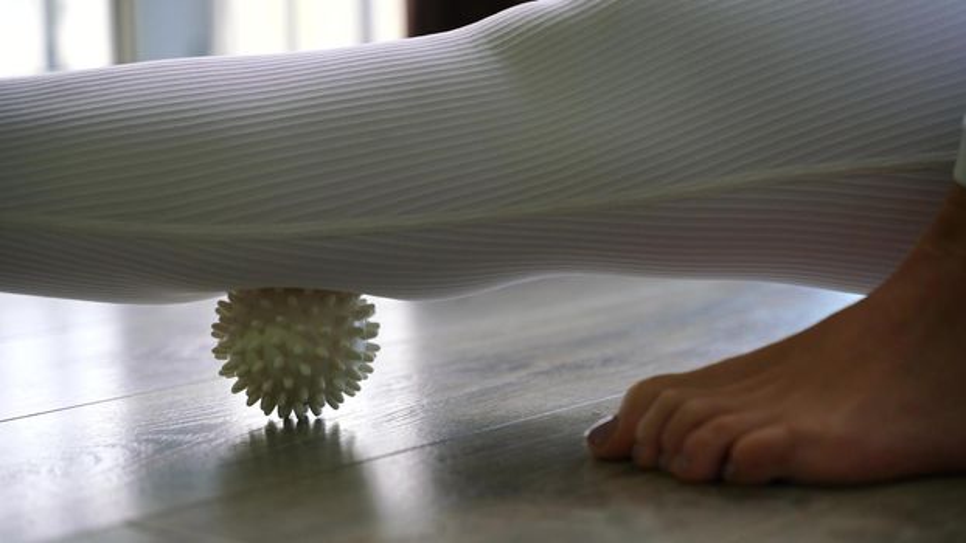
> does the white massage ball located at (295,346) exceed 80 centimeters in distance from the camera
yes
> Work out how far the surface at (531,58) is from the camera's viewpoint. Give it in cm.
102.2 centimeters
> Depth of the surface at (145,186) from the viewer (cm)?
99.0 centimeters
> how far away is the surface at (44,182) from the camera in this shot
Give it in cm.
99.0 centimeters
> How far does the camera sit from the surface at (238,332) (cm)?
104.6 centimeters
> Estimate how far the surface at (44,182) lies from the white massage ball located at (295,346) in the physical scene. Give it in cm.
13.6 centimeters
